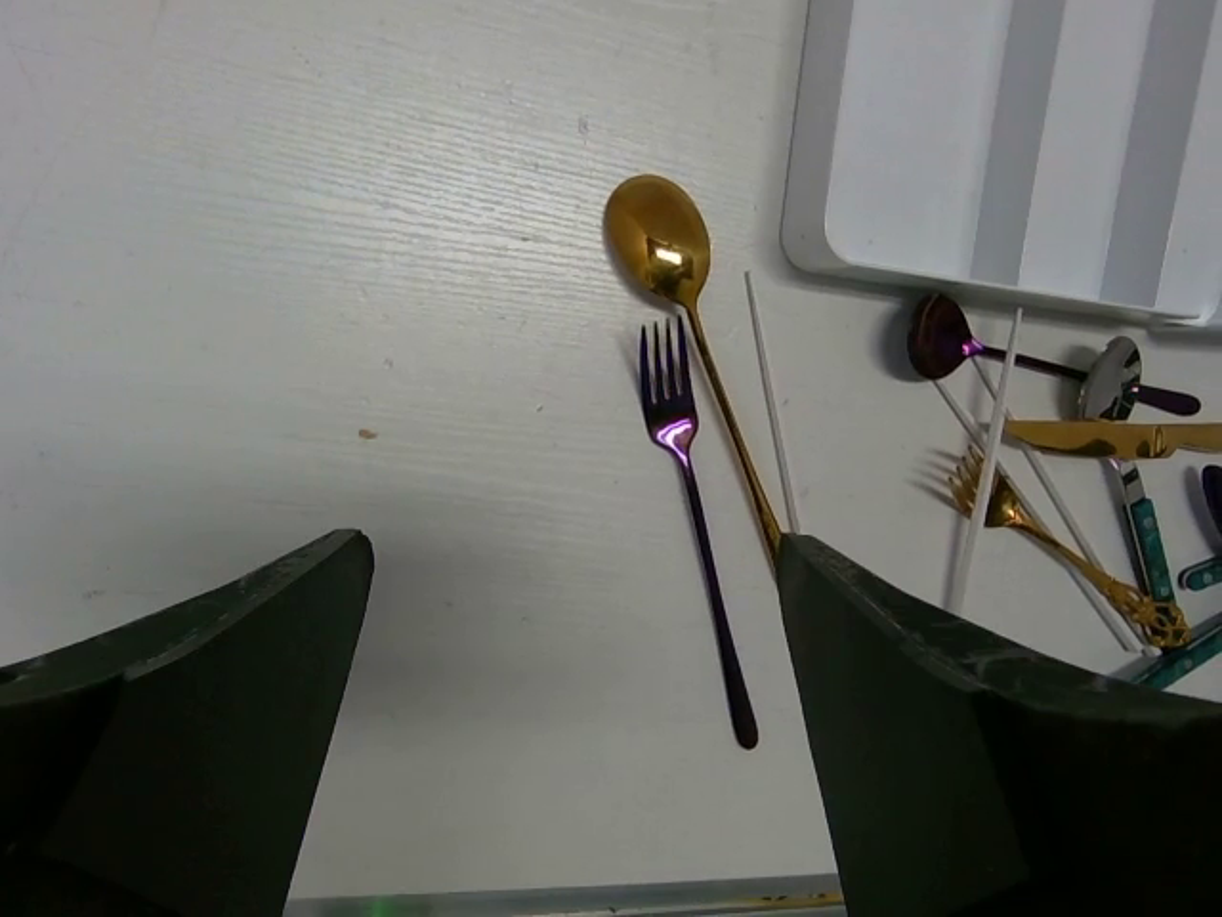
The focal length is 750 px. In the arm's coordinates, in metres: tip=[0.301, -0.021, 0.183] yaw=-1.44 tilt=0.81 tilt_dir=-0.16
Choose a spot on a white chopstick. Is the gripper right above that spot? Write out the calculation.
White chopstick: pixel (1012, 348)
Going straight down, the gripper lands at: (467, 460)
Error right in the image ≈ 0.268 m
Error up in the image ≈ 0.050 m
Image right, in the arm's axes = (cos(yaw), sin(yaw)) = (cos(-1.44), sin(-1.44)) = (0.130, -0.991)
Image up, in the arm's axes = (-sin(yaw), cos(yaw)) = (0.991, 0.130)
Move = error right · image right + error up · image up = 0.268 · (0.130, -0.991) + 0.050 · (0.991, 0.130) = (0.084, -0.259) m
New position = tip + move = (0.301, -0.021) + (0.084, -0.259) = (0.385, -0.280) m
Length of the move = √(0.084² + (-0.259)²) = 0.272 m
Lined up (within 0.02 m)? 0.272 ≥ 0.02, so no
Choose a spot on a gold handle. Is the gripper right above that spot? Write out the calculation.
Gold handle: pixel (766, 514)
Going straight down, the gripper lands at: (467, 460)
Error right in the image ≈ 0.137 m
Error up in the image ≈ -0.028 m
Image right, in the arm's axes = (cos(yaw), sin(yaw)) = (cos(-1.44), sin(-1.44)) = (0.130, -0.991)
Image up, in the arm's axes = (-sin(yaw), cos(yaw)) = (0.991, 0.130)
Move = error right · image right + error up · image up = 0.137 · (0.130, -0.991) + (-0.028) · (0.991, 0.130) = (-0.010, -0.139) m
New position = tip + move = (0.301, -0.021) + (-0.010, -0.139) = (0.291, -0.160) m
Length of the move = √((-0.010)² + (-0.139)²) = 0.139 m
Lined up (within 0.02 m)? 0.139 ≥ 0.02, so no
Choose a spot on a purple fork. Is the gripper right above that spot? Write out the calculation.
Purple fork: pixel (669, 402)
Going straight down, the gripper lands at: (467, 460)
Error right in the image ≈ 0.087 m
Error up in the image ≈ 0.024 m
Image right, in the arm's axes = (cos(yaw), sin(yaw)) = (cos(-1.44), sin(-1.44)) = (0.130, -0.991)
Image up, in the arm's axes = (-sin(yaw), cos(yaw)) = (0.991, 0.130)
Move = error right · image right + error up · image up = 0.087 · (0.130, -0.991) + 0.024 · (0.991, 0.130) = (0.035, -0.083) m
New position = tip + move = (0.301, -0.021) + (0.035, -0.083) = (0.336, -0.104) m
Length of the move = √(0.035² + (-0.083)²) = 0.090 m
Lined up (within 0.02 m)? 0.090 ≥ 0.02, so no
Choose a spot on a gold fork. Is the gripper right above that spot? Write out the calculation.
Gold fork: pixel (1159, 619)
Going straight down, the gripper lands at: (467, 460)
Error right in the image ≈ 0.385 m
Error up in the image ≈ -0.100 m
Image right, in the arm's axes = (cos(yaw), sin(yaw)) = (cos(-1.44), sin(-1.44)) = (0.130, -0.991)
Image up, in the arm's axes = (-sin(yaw), cos(yaw)) = (0.991, 0.130)
Move = error right · image right + error up · image up = 0.385 · (0.130, -0.991) + (-0.100) · (0.991, 0.130) = (-0.049, -0.395) m
New position = tip + move = (0.301, -0.021) + (-0.049, -0.395) = (0.252, -0.416) m
Length of the move = √((-0.049)² + (-0.395)²) = 0.398 m
Lined up (within 0.02 m)? 0.398 ≥ 0.02, so no
